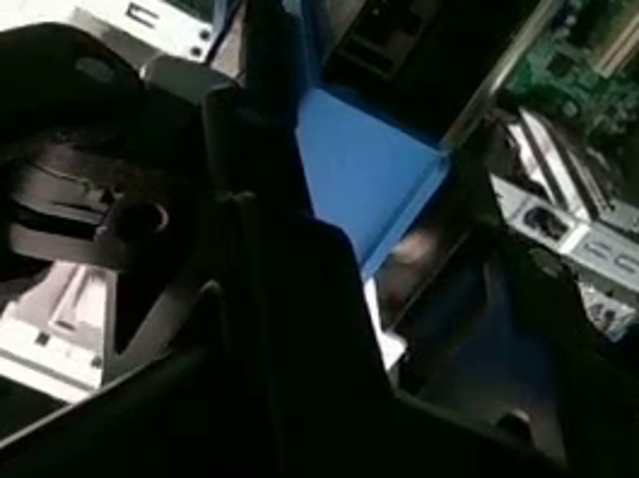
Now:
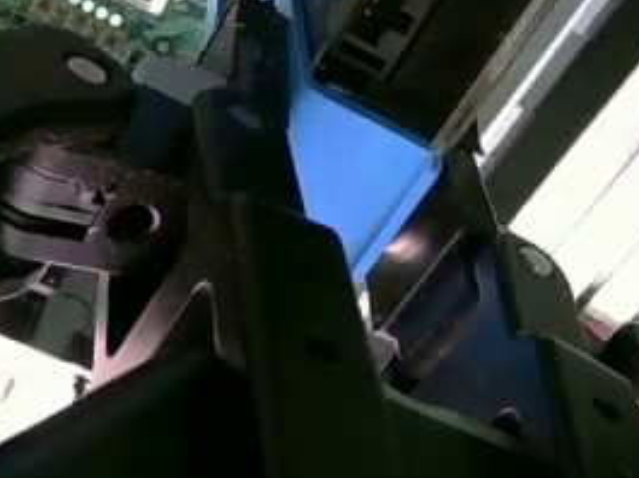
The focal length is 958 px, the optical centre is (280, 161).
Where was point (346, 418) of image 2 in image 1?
on the gripper
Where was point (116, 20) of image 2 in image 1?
out of view
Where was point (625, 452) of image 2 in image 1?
on the gripper
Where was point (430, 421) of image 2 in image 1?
on the gripper
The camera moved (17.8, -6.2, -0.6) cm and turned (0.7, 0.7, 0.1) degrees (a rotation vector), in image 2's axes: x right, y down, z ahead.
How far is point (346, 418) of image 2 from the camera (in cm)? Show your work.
Match in image 1: it moves with the camera, so can't triangulate
Depth ≈ 7.7 cm
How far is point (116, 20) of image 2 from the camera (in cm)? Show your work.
Match in image 1: out of view, so can't triangulate
Depth ≈ 46.9 cm
